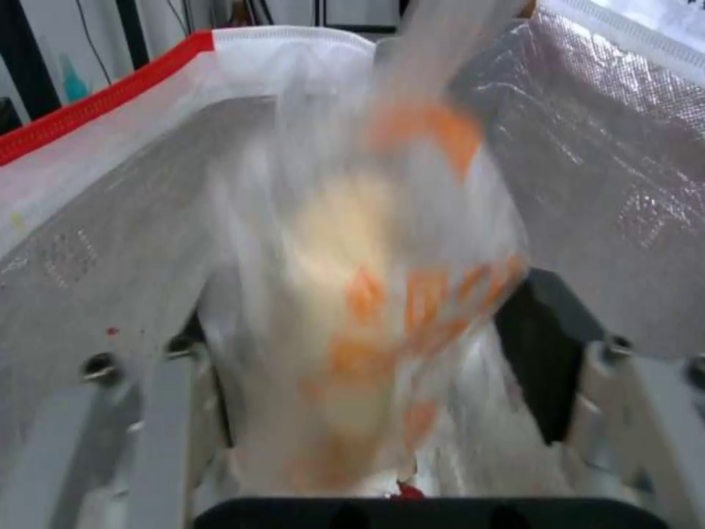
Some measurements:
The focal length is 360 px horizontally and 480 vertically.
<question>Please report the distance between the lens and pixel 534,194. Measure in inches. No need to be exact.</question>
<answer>12</answer>
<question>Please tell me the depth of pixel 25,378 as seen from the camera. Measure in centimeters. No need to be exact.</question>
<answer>15</answer>
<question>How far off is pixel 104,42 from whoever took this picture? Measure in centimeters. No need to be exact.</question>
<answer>110</answer>
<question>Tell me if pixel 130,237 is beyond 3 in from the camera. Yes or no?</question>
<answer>Yes.</answer>
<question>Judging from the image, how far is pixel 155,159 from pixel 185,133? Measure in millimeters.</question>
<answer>18</answer>
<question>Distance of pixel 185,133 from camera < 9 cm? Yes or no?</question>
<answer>No.</answer>
